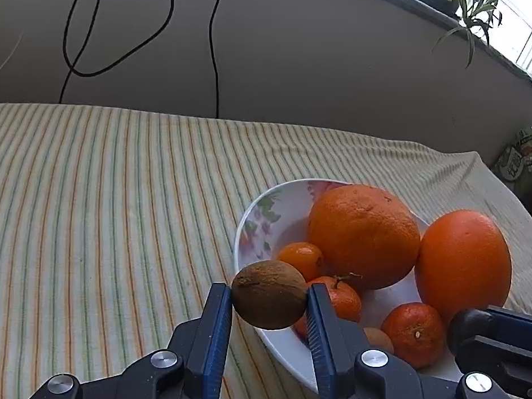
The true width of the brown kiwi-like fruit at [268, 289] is 2.5 centimeters.
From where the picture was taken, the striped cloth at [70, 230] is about 19.0 centimeters away.
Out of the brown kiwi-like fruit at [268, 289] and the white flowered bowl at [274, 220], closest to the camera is the brown kiwi-like fruit.
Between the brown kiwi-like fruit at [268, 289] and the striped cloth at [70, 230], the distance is 14.6 centimeters.
